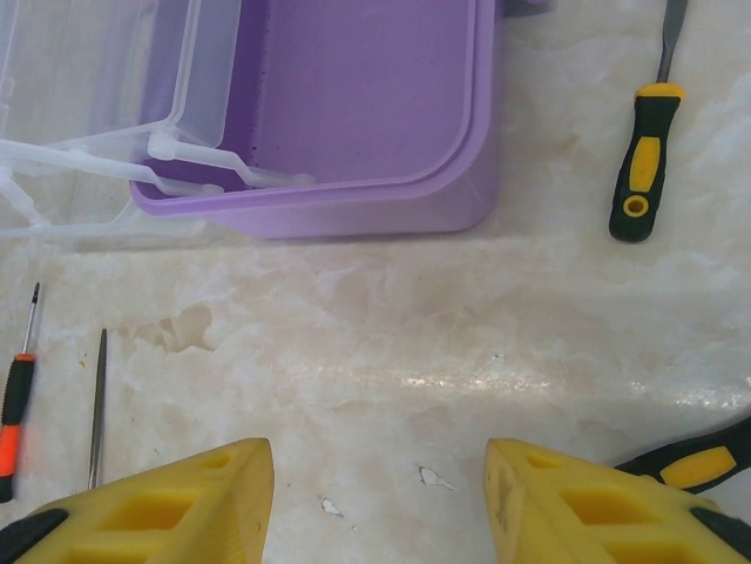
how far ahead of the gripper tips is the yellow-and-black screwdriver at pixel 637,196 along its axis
Approx. 10.0cm.
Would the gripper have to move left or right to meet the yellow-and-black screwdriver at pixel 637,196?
Right.
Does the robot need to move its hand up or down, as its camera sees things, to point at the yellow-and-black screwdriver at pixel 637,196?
Up.
